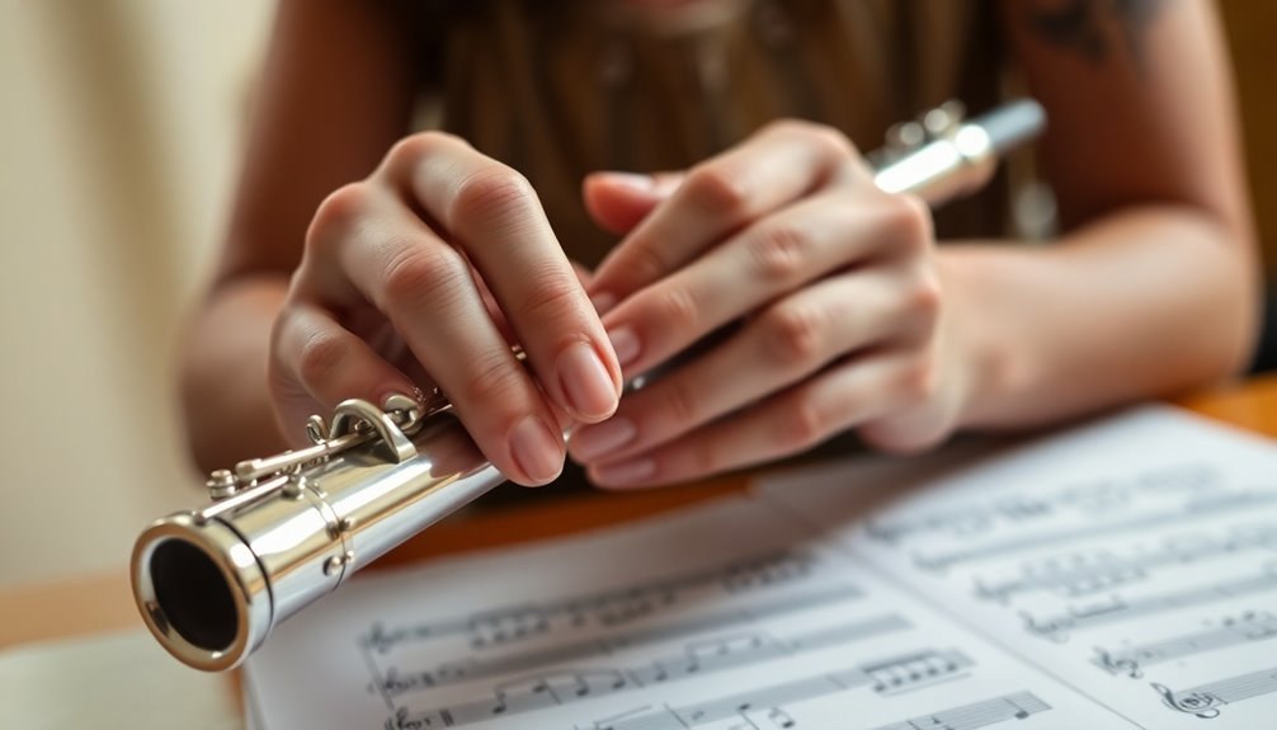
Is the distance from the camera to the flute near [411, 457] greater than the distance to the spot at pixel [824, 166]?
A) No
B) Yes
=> A) No
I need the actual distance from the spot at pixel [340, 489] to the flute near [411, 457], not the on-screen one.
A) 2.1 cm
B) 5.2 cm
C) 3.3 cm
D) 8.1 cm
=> C) 3.3 cm
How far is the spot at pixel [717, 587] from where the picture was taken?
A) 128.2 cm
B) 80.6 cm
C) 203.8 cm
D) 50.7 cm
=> B) 80.6 cm
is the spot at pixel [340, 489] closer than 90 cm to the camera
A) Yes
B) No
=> A) Yes
